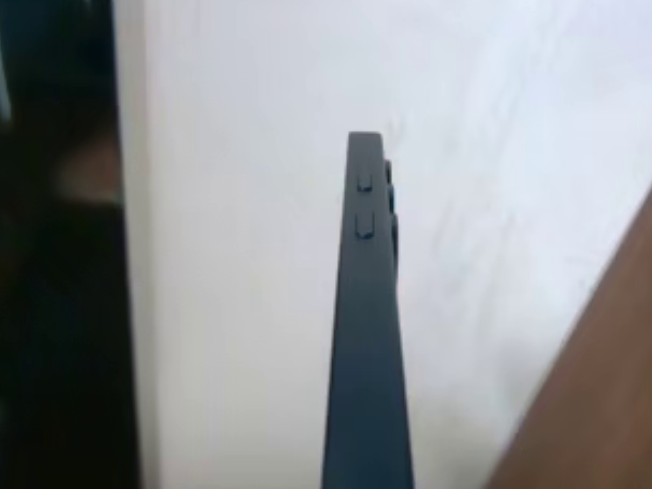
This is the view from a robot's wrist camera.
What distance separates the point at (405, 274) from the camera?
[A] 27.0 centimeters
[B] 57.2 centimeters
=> [B]
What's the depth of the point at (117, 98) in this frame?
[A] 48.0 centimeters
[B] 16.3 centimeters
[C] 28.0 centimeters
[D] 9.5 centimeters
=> [A]
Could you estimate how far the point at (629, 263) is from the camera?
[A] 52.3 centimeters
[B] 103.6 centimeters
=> [A]
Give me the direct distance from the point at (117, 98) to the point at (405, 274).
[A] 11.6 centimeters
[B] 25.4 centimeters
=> [B]
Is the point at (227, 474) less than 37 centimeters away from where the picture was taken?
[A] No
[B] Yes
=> [A]
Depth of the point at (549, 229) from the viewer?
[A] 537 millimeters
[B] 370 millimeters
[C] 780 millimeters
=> [A]
